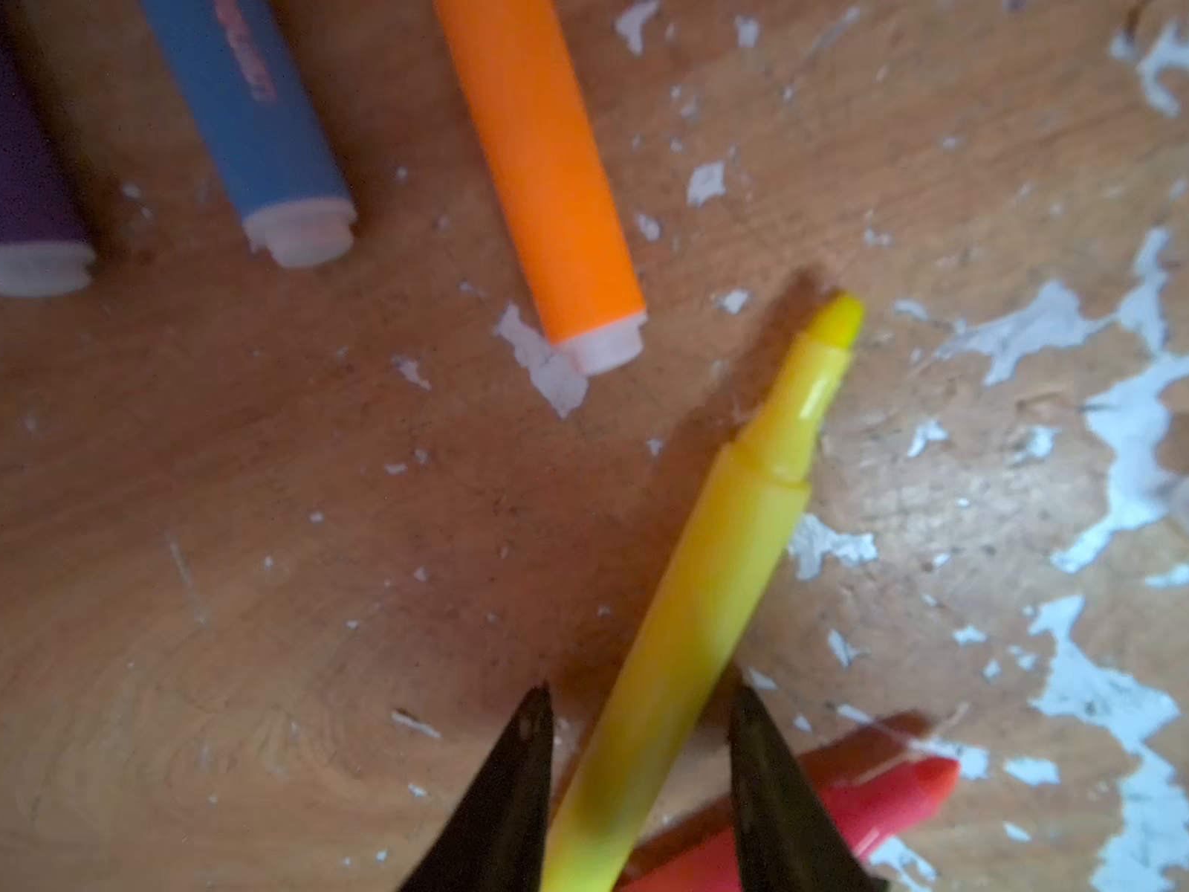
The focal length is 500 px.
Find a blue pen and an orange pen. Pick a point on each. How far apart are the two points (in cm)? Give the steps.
Blue pen: pixel (223, 44), depth ≈ 7.0 cm
Orange pen: pixel (505, 35), depth ≈ 6.7 cm
Gap in the image plane ≈ 4.0 cm
Depth gap = 7.0 - 6.7 = 0.3 cm
Distance = √(gap in the image plane² + depth gap²) = √(4.0² + 0.3²) = 4.0 cm
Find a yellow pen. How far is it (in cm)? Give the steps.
Position in the image: (753, 496)
Edge pixels: (662, 577), (750, 618)
Apparent size = √((750 - 662)² + (618 - 577)²) = 97 px
Actual size ≈ 1.5 cm
Depth = focal length × actual size / apparent size = 500 × 1.5 / 97 = 7.7 cm
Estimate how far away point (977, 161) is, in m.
0.071
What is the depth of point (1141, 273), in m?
0.072
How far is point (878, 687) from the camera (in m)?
0.093
